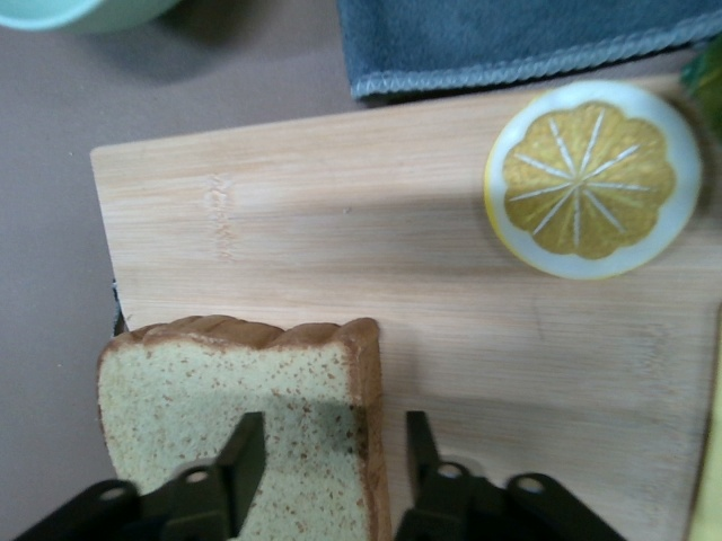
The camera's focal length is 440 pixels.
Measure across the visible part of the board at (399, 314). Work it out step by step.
Actual size ≈ 14.4 cm
Edges: (388, 469), (416, 105)
Apparent size = √((416 − 388)² + (469 − 105)²) = 365 px
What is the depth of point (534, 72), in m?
0.136
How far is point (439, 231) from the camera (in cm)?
15.2
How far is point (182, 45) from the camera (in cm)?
18.3
